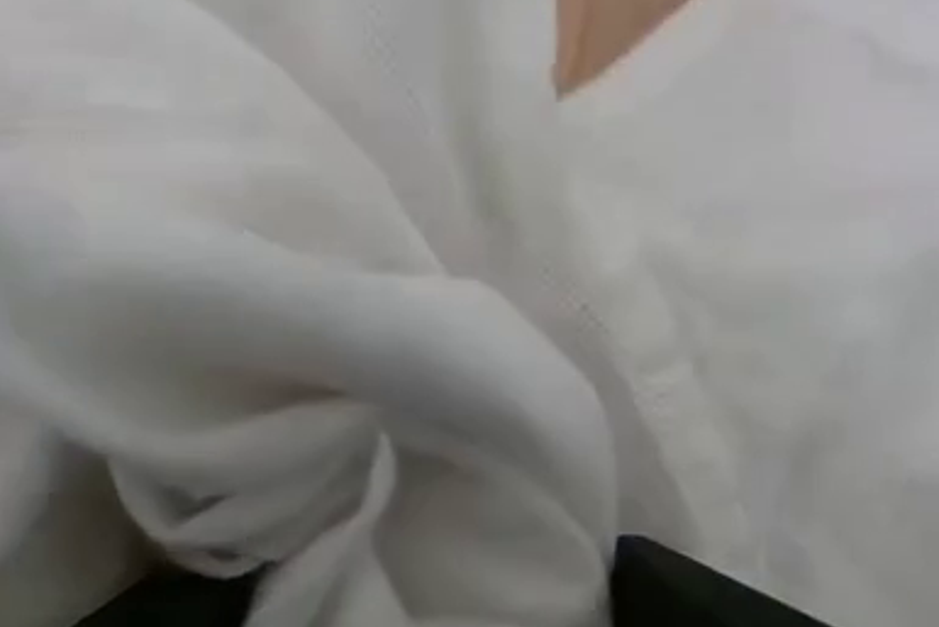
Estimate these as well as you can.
Question: State the gripper-frame displacement from the fingertips to the cloth at (857,157). Report lengths in centimeters.
Answer: Right 8 cm, then up 5 cm, then forward 5 cm.

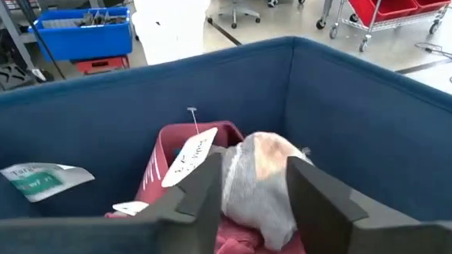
Question: State the gripper-frame displacement from the fingertips to the tag at (40,179). Report lengths in centimeters.
Answer: Left 15 cm, then down 5 cm, then forward 6 cm.

